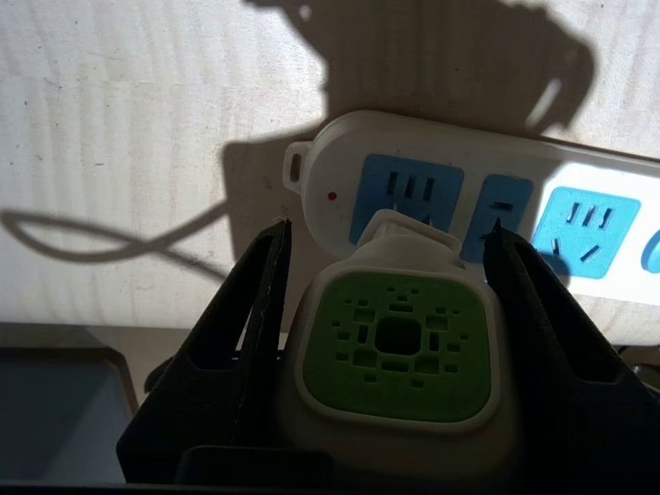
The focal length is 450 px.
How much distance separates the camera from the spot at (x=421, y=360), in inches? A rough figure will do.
About 3 inches.
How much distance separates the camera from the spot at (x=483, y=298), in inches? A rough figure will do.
About 4 inches.
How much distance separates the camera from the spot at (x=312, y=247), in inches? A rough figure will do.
About 8 inches.
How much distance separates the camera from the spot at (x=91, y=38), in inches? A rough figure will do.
About 7 inches.
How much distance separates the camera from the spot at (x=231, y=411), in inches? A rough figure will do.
About 3 inches.
